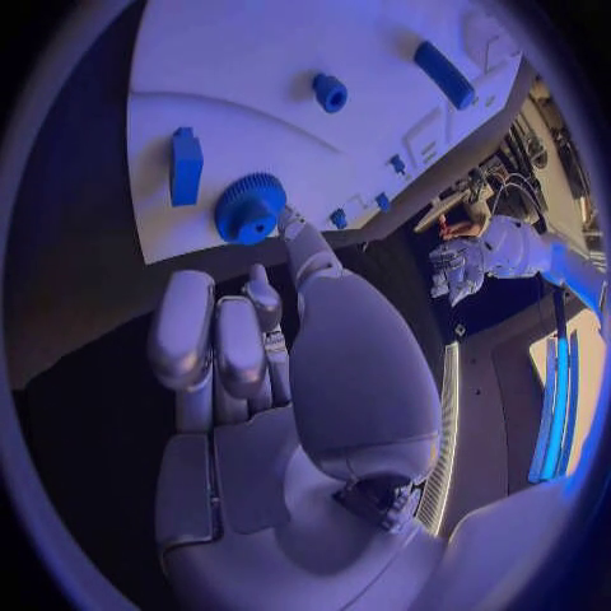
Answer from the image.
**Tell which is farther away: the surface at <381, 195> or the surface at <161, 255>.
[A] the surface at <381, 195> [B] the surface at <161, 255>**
A

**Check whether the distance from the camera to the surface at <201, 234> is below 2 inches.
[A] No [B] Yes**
A

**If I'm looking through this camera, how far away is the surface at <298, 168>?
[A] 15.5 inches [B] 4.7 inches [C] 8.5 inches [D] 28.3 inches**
B

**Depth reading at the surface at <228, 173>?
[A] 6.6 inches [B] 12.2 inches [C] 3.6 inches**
C

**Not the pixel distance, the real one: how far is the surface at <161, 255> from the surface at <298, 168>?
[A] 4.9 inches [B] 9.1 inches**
A

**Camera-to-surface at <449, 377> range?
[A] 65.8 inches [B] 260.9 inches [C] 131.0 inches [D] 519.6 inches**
A

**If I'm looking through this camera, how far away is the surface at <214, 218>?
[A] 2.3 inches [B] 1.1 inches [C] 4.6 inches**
C

